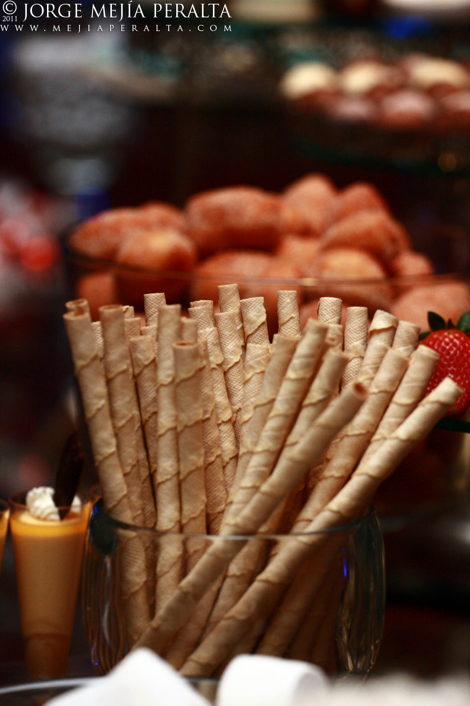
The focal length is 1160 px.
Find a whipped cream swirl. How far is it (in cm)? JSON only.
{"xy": [46, 503], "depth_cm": 51.9}
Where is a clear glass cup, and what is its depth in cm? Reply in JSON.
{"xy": [312, 580], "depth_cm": 41.6}
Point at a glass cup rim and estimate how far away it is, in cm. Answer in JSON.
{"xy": [239, 538], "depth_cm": 39.8}
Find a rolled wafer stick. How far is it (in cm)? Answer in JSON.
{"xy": [108, 467], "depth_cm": 42.4}
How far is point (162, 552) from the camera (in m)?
0.408
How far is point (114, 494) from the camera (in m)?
0.421
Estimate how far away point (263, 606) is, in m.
0.408
